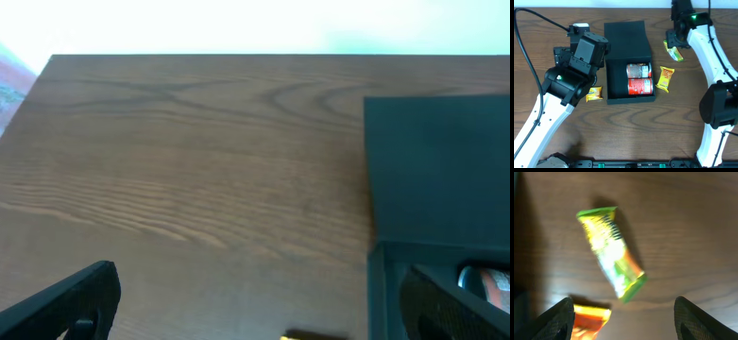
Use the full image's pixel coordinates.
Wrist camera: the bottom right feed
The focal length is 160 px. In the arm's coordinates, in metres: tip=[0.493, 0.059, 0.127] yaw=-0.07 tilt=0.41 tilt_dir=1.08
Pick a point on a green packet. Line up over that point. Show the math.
Green packet: pixel (611, 251)
Going straight down, the gripper lands at: (605, 269)
Error right in the picture ≈ 0.005 m
Error up in the picture ≈ 0.028 m
Picture right, in the arm's axes = (cos(yaw), sin(yaw)) = (cos(-0.07), sin(-0.07)) = (0.998, -0.070)
Picture up, in the arm's axes = (-sin(yaw), cos(yaw)) = (0.070, 0.998)
Move = error right × picture right + error up × picture up = 0.005 × (0.998, -0.070) + 0.028 × (0.070, 0.998) = (0.007, 0.028) m
Goal = tip + move = (0.493, 0.059) + (0.007, 0.028) = (0.500, 0.087) m
Length of the move = √(0.007² + 0.028²) = 0.029 m
Lined up already (within 0.02 m)? 0.029 ≥ 0.02, so no
